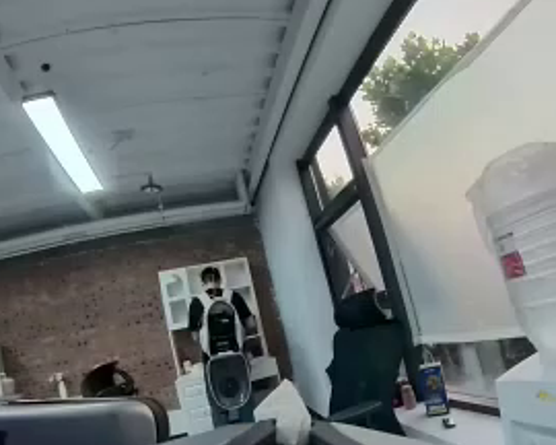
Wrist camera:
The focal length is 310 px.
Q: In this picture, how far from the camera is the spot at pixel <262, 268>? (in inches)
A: Estimated at 140.0 in.
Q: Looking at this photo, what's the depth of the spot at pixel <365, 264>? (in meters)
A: The camera is 2.314 m from the spot at pixel <365, 264>.
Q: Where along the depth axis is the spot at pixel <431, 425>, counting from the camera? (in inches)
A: Close to 48.7 in.
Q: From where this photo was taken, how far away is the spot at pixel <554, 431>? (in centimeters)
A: About 40.6 cm.
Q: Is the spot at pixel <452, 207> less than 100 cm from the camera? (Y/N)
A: N
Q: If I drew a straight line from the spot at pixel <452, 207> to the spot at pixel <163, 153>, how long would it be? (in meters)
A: 2.440 m or so.
